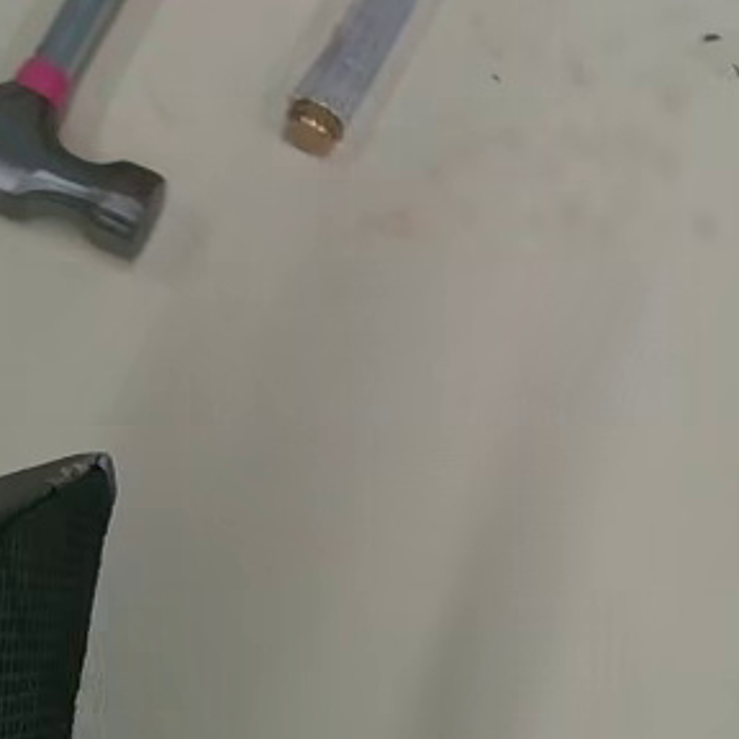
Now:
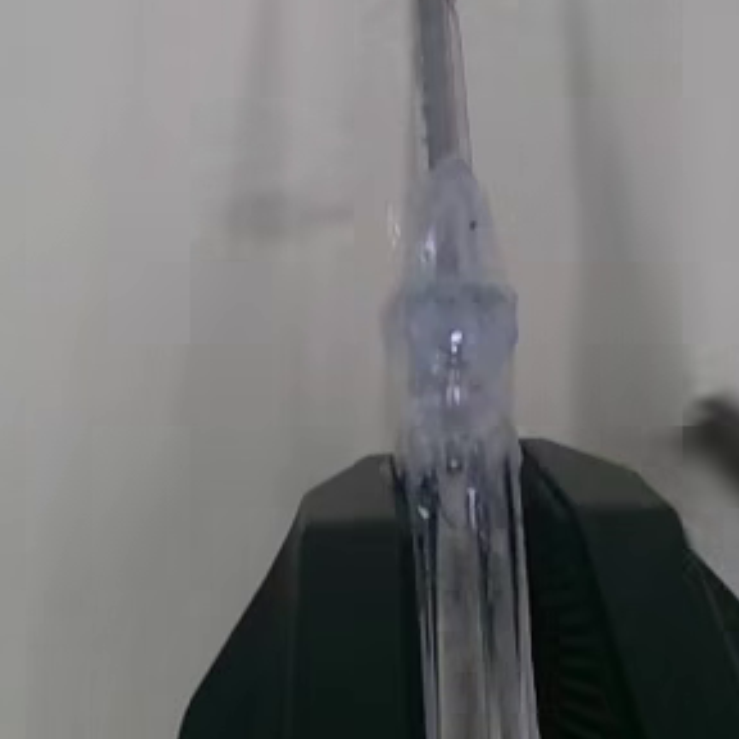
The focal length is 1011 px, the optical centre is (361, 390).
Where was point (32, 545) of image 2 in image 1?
out of view
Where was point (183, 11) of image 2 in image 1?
out of view
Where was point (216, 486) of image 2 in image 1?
out of view
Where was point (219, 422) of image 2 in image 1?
out of view
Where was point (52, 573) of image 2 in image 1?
out of view
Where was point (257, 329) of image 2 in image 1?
out of view
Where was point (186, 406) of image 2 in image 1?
out of view
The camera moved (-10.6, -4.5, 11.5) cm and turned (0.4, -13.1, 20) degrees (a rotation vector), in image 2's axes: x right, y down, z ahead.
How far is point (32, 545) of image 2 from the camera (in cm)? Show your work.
In image 1: out of view, so can't triangulate
Depth by eye ≈ 14.6 cm
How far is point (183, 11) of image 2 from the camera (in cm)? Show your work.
In image 1: out of view, so can't triangulate
Depth by eye ≈ 17.3 cm
